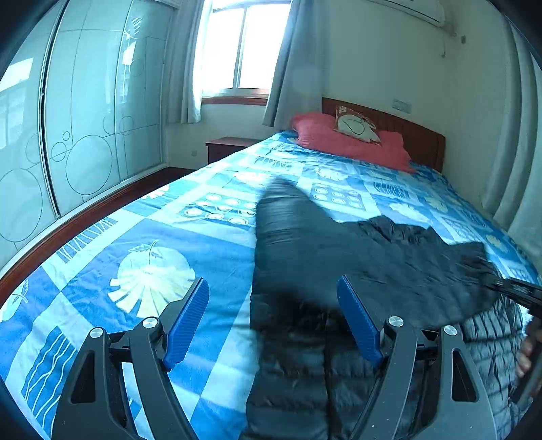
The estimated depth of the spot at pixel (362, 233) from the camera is 375 millimetres.
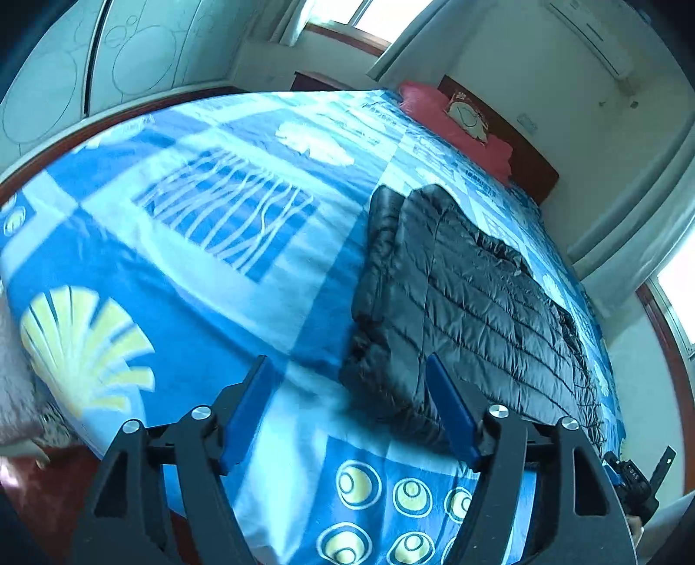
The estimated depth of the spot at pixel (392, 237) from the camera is 243 millimetres.
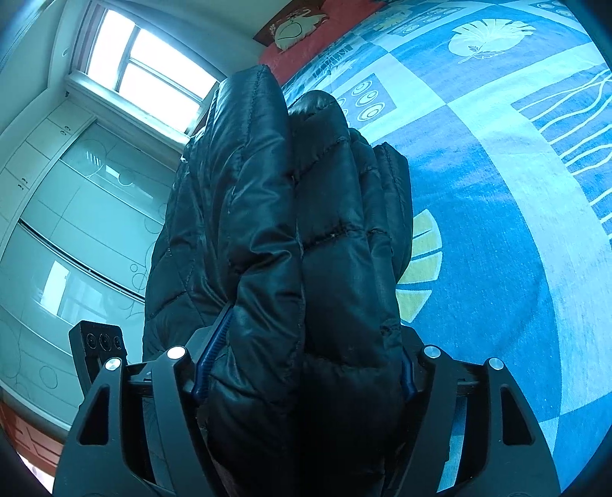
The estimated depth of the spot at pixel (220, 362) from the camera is 75 millimetres.
